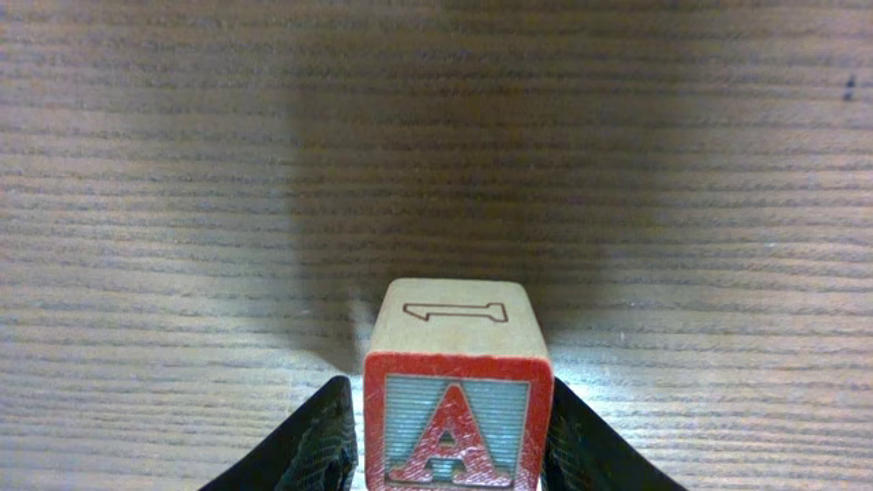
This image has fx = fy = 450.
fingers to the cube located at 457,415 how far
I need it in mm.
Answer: 25
